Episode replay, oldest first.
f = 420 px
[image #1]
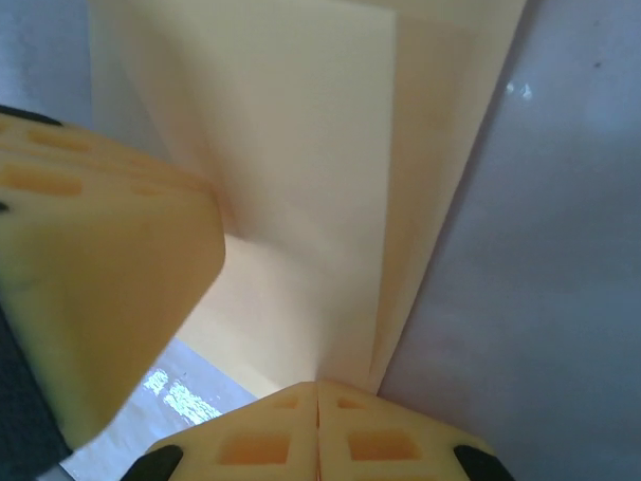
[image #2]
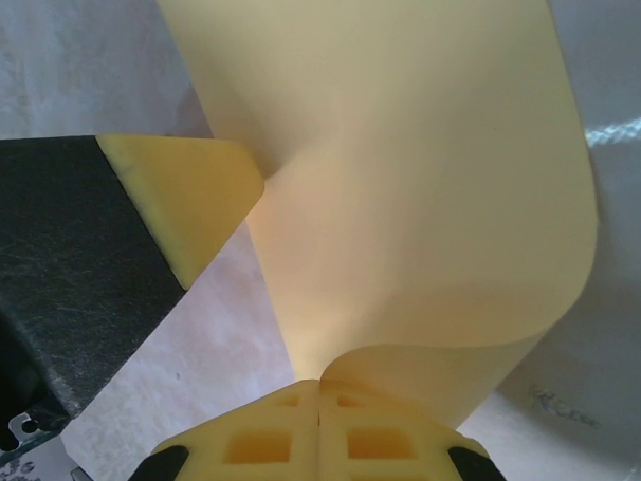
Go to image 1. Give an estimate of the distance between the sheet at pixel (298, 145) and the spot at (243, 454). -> 0.056m
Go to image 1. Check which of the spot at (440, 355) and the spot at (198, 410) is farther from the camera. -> the spot at (198, 410)
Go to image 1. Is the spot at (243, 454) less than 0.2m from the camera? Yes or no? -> yes
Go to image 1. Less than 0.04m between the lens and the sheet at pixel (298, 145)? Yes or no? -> no
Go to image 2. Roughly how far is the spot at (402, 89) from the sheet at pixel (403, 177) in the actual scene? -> 0.018m
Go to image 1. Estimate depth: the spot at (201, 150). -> 0.090m
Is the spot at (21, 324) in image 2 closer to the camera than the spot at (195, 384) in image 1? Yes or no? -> yes
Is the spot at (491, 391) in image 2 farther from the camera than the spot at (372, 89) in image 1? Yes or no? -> yes
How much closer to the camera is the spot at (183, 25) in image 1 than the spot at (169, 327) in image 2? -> 0.115m
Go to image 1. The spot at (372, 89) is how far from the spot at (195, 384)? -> 0.096m
